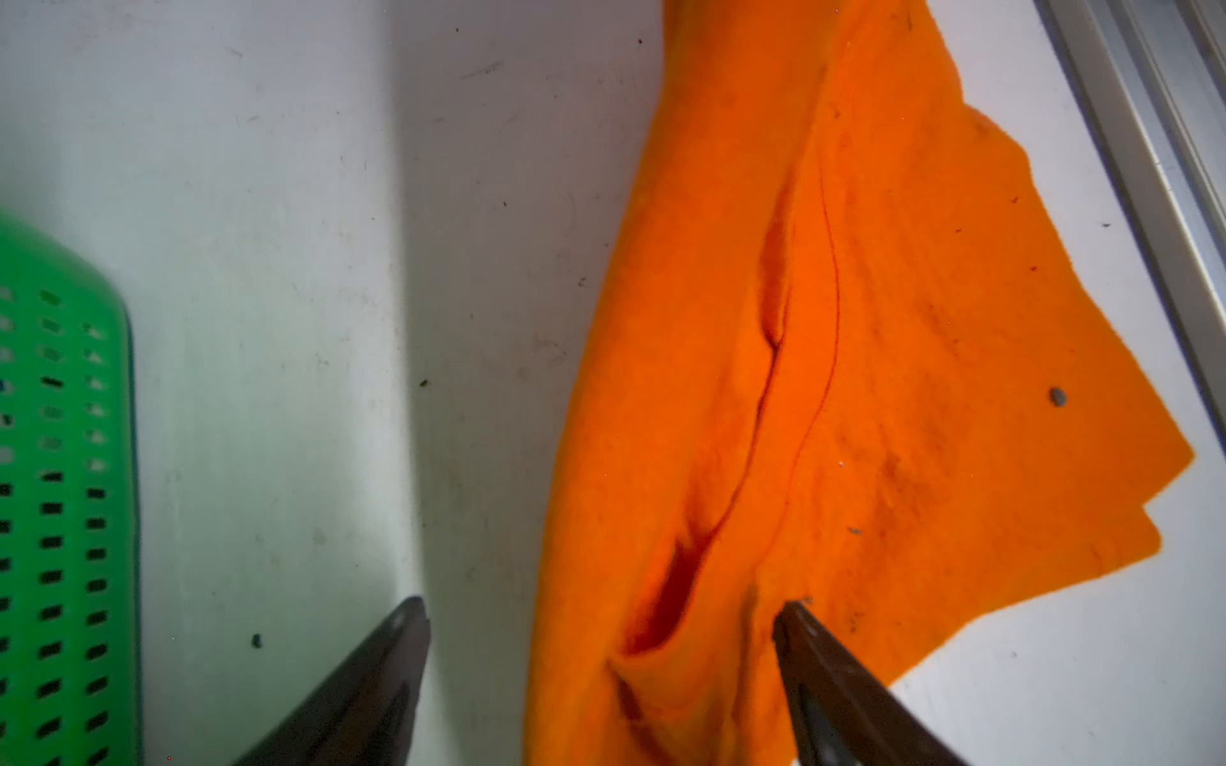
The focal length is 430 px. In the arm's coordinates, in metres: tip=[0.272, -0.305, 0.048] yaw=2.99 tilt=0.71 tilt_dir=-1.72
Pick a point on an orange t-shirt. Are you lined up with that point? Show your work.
Orange t-shirt: pixel (875, 318)
Spot straight below the gripper: (608, 589)
Gap right in the picture ~ 0.083 m
Gap up in the picture ~ 0.074 m
Picture right, in the arm's axes = (cos(yaw), sin(yaw)) = (cos(2.99), sin(2.99)) = (-0.989, 0.151)
Picture up, in the arm's axes = (-sin(yaw), cos(yaw)) = (-0.151, -0.989)
Move = gap right * picture right + gap up * picture up = 0.083 * (-0.989, 0.151) + 0.074 * (-0.151, -0.989) = (-0.093, -0.061) m
Target = tip + move = (0.272, -0.305) + (-0.093, -0.061) = (0.179, -0.366) m
Distance to move = sqrt((-0.093)**2 + (-0.061)**2) = 0.111 m
Lined up (within 0.02 m)? 0.111 >= 0.02, so no
